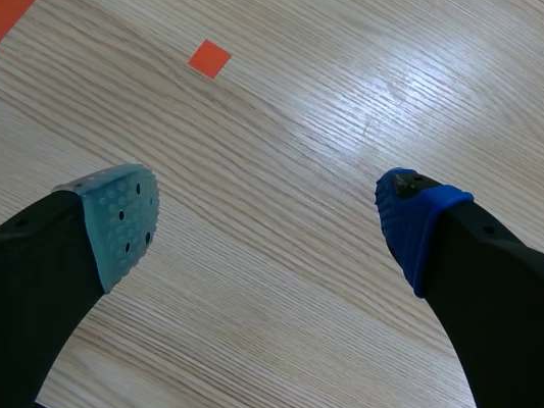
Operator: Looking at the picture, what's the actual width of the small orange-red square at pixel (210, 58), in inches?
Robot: 0.8 in
